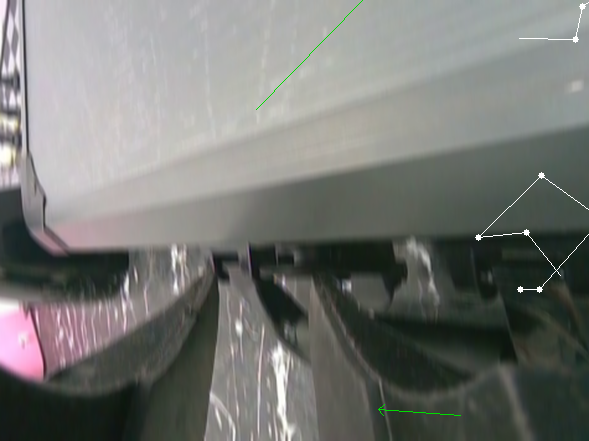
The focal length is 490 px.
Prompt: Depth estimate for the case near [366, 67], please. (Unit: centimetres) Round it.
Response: 7 cm

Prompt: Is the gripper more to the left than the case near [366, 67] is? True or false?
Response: true

